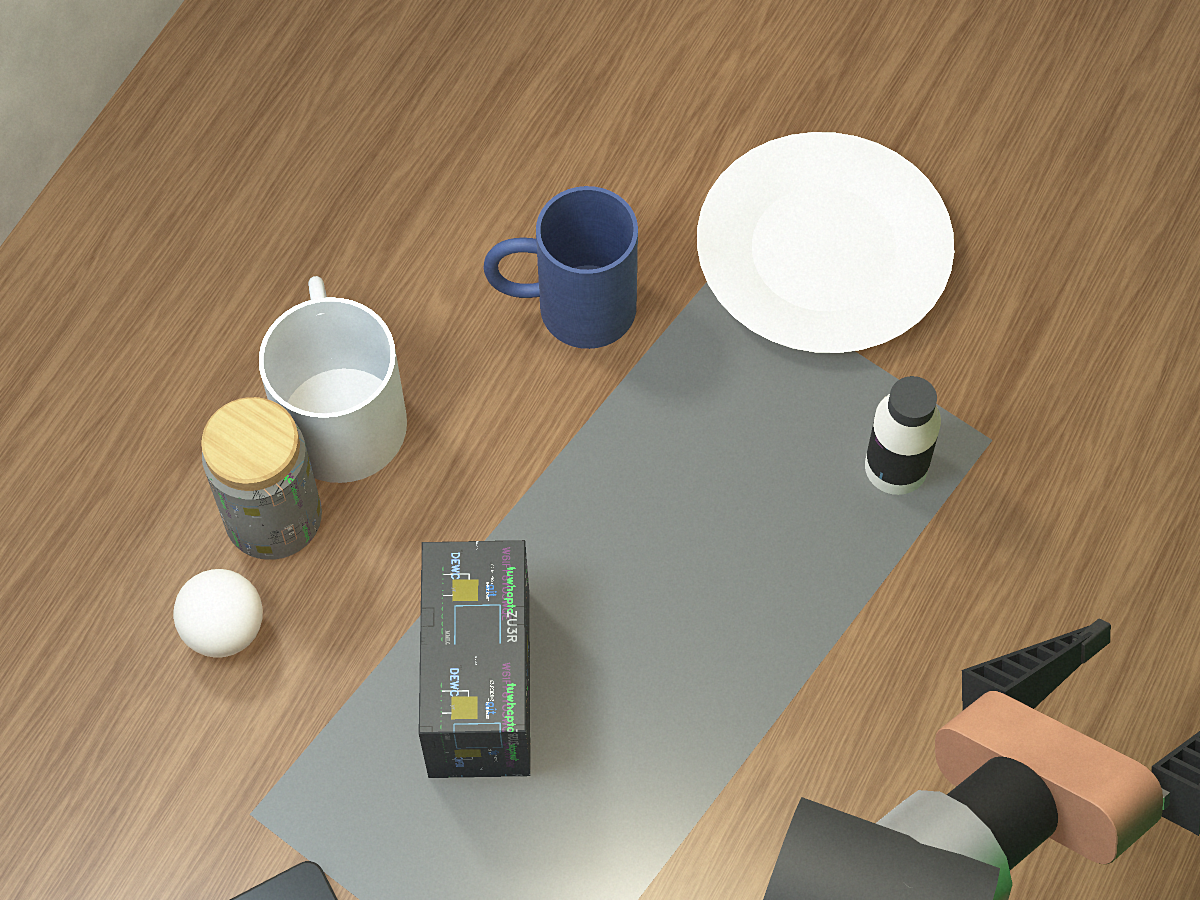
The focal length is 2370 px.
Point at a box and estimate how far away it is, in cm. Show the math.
Location: (475, 659)
Edges: (474, 541), (474, 776)
Size in pixels = 776 - 541 = 235 px
True size ≈ 14.8 cm
Depth = focal length × true size / size in pixels = 2370 × 14.8 / 235 = 149.3 cm
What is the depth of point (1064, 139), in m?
1.72
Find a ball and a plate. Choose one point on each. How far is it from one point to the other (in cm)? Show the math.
Ball: pixel (218, 613), depth ≈ 149.9 cm
Plate: pixel (825, 242), depth ≈ 167.5 cm
Gap in the image plane ≈ 47.1 cm
Depth gap = 167.5 - 149.9 = 17.6 cm
Distance = √(gap in the image plane² + depth gap²) = √(47.1² + 17.6²) = 50.3 cm
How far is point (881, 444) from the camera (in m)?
1.54
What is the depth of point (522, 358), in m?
1.64
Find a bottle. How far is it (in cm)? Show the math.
Location: (903, 437)
Edges: (872, 427), (935, 443)
Size in pixels = √((935 - 872)² + (443 - 427)²) = 65 px
True size ≈ 4.2 cm
Depth = focal length × true size / size in pixels = 2370 × 4.2 / 65 = 153.1 cm
